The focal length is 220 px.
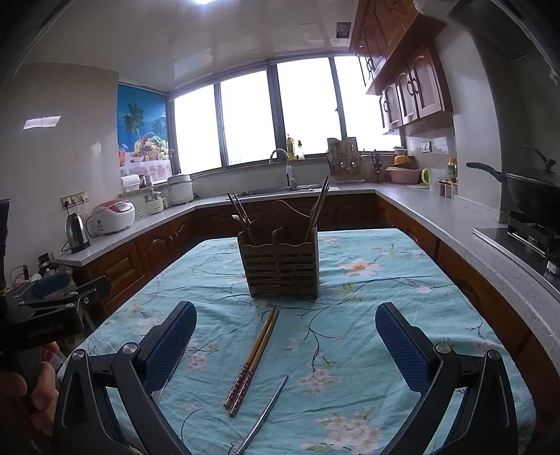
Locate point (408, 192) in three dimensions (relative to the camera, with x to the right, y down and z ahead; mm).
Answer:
(718, -272, 1069)

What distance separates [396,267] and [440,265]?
9.04 inches

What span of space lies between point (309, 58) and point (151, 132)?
1.76 m

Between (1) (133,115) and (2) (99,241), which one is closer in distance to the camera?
(2) (99,241)

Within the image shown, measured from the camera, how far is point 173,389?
20.0cm

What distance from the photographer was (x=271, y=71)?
1.67 m

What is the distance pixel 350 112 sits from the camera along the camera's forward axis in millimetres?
1719

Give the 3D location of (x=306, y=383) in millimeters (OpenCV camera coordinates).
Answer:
(26, 169, 211)

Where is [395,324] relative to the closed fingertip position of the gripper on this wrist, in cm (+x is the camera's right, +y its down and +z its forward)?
(5.1, 0.3, -4.4)

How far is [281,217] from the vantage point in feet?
1.33

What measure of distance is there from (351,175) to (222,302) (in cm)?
152.6

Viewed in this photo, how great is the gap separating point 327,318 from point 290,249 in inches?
5.11

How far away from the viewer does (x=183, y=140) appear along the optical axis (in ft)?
6.77

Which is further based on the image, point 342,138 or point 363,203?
point 342,138

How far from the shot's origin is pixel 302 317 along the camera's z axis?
0.33 meters

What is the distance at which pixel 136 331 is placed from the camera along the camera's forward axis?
0.31m

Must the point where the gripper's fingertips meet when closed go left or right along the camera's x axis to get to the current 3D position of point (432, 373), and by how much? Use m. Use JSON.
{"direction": "right", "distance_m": 0.054}

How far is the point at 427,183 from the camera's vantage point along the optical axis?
3.310ft

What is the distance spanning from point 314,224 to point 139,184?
1.76 metres

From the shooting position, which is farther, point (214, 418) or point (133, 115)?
point (133, 115)

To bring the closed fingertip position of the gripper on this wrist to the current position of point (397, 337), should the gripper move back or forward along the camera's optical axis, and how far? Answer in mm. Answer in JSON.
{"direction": "back", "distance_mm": 47}

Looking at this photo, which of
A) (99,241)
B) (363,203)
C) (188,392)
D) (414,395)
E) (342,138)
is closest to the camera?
(414,395)

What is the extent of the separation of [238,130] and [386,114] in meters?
1.42

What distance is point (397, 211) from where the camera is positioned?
34.62 inches

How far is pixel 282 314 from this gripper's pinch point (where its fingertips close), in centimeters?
23.6

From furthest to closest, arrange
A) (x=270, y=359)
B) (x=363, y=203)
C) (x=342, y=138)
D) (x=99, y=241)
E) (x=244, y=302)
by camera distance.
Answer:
(x=342, y=138) > (x=363, y=203) > (x=99, y=241) > (x=244, y=302) > (x=270, y=359)

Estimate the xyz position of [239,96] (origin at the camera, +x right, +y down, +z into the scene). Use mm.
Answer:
(-458, -1478, 1827)
